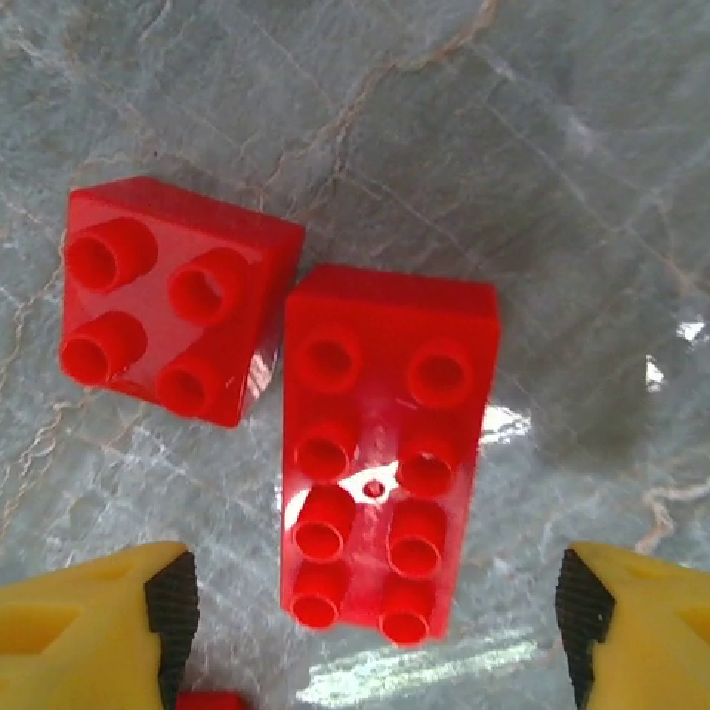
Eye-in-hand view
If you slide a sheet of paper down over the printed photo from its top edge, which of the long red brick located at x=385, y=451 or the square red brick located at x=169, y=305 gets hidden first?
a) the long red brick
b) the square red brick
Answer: b
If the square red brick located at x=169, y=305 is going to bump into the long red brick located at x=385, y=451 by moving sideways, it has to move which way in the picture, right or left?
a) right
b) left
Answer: a
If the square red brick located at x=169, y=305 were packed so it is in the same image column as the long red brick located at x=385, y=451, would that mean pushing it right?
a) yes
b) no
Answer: a
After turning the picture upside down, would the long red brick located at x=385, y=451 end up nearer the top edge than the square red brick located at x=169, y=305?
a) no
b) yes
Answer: b
